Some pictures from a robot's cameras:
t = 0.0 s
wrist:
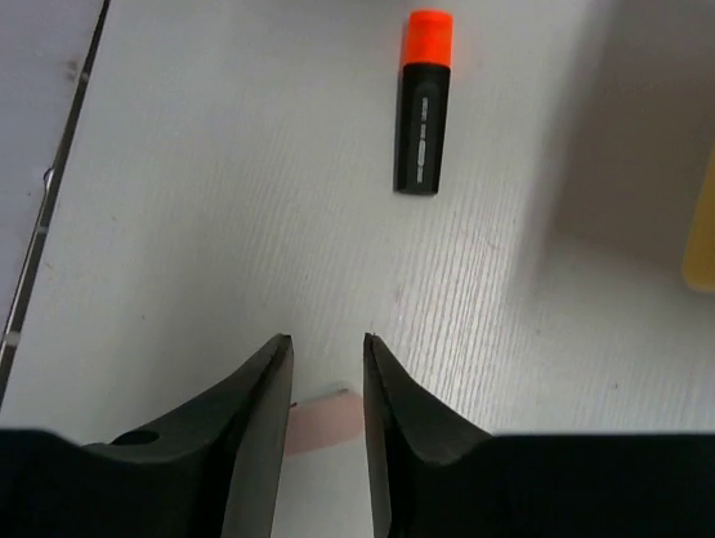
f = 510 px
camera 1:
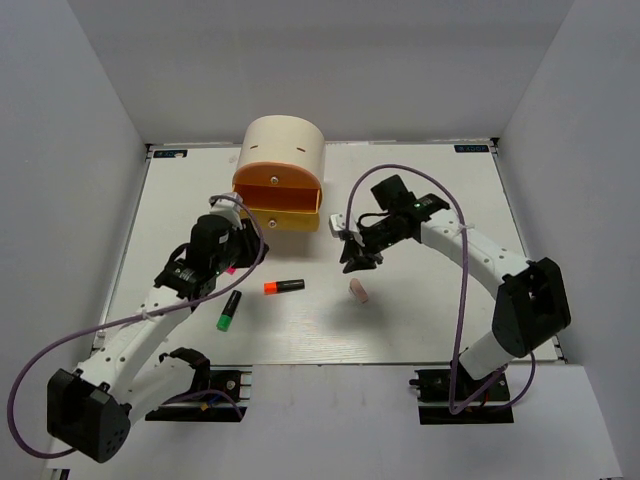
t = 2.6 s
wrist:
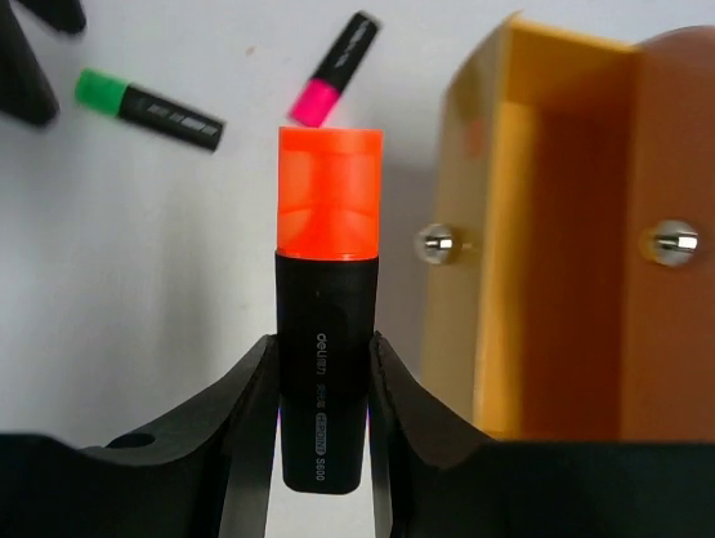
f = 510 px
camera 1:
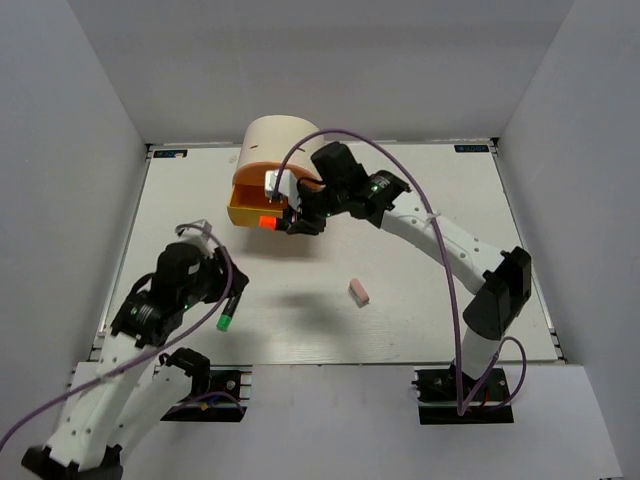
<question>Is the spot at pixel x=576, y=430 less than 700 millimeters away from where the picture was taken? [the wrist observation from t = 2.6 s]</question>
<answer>Yes.</answer>
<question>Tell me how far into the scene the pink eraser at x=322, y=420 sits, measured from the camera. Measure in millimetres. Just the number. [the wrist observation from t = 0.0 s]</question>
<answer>245</answer>
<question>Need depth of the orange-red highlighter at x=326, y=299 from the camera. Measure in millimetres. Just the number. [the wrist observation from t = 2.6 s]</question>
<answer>132</answer>
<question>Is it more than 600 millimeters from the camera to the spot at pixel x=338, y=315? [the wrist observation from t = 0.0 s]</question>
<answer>No.</answer>
